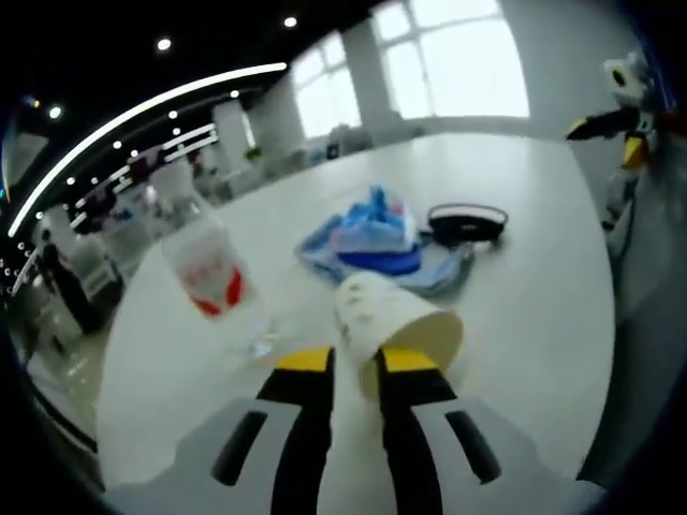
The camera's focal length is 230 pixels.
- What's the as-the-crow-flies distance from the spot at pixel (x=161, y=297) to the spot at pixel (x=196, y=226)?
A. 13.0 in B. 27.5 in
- A.
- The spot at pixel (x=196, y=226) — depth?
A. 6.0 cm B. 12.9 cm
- B.
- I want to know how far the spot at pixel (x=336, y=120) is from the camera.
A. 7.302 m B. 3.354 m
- B.
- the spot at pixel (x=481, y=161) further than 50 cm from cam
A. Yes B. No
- A.
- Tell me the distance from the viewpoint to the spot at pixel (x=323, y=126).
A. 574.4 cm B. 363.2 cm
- B.
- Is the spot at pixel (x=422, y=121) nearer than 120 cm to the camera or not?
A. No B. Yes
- A.
